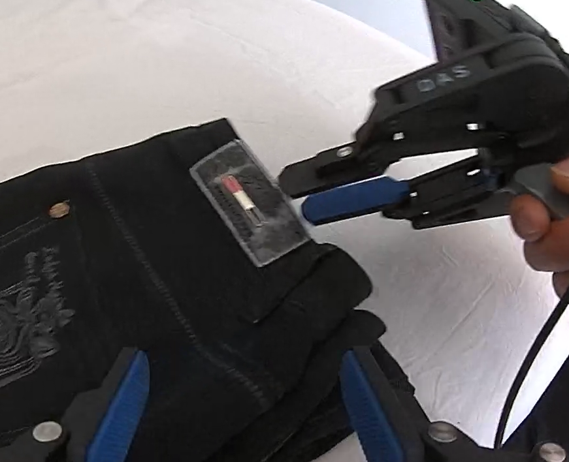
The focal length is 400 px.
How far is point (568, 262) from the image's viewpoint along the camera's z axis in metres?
0.136

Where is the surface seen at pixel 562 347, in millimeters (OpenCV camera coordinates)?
(210, 83, 238)

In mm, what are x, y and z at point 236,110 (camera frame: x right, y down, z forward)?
(-37, -98, 316)

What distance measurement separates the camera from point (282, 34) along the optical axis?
449mm

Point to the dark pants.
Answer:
[112, 293]

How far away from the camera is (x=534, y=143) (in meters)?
0.145

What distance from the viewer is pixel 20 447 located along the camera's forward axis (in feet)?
0.191

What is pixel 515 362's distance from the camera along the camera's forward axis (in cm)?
21.9

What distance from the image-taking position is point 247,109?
319mm

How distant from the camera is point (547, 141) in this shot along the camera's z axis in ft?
0.469

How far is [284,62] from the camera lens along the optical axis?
390 mm
